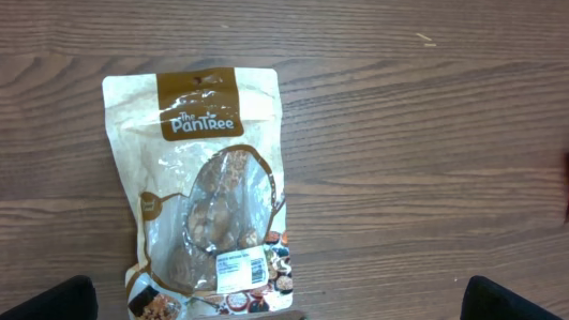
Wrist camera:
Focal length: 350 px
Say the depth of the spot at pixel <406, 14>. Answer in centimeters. 37.3
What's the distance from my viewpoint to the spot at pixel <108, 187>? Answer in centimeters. 30.6
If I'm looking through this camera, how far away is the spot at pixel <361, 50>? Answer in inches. 14.2
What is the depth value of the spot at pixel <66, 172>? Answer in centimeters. 29.8
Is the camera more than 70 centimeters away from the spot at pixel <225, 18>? No
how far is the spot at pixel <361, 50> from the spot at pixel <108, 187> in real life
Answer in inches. 11.0
